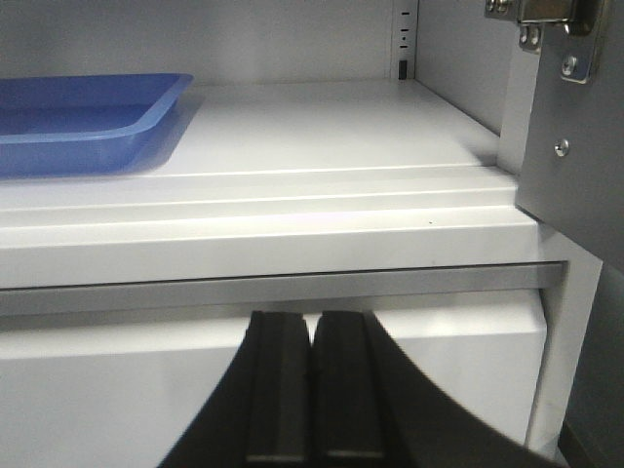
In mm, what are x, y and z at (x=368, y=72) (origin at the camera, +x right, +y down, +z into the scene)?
(81, -206, 683)

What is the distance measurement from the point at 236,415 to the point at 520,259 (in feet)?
0.746

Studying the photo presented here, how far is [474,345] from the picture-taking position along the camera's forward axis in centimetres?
28.6

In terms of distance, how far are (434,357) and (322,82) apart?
1.524ft

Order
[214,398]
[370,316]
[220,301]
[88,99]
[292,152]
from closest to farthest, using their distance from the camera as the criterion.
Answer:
[214,398] < [370,316] < [220,301] < [292,152] < [88,99]

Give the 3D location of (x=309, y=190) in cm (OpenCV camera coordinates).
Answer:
(-0.1, -1.7, 30.1)

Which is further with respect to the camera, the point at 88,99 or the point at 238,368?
the point at 88,99

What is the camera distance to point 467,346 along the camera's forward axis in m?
0.285

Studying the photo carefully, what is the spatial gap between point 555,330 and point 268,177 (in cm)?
20.0

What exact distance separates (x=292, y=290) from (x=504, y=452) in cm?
20.2

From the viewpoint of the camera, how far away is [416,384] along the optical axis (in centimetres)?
8.2

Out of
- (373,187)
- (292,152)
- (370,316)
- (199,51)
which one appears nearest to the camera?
(370,316)

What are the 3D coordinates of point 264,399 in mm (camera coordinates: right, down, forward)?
(-8, 30, 81)

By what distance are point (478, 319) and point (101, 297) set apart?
212 mm

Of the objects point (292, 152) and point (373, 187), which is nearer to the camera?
point (373, 187)

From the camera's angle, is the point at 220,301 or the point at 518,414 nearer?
the point at 220,301

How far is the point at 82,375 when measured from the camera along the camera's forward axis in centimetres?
27.8

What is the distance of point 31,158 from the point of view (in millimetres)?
309

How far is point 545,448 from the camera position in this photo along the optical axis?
315 mm

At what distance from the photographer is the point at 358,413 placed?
78 millimetres

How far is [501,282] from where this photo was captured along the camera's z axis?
0.273 m

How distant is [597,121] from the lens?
0.204 meters

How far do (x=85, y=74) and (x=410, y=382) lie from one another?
2.253ft
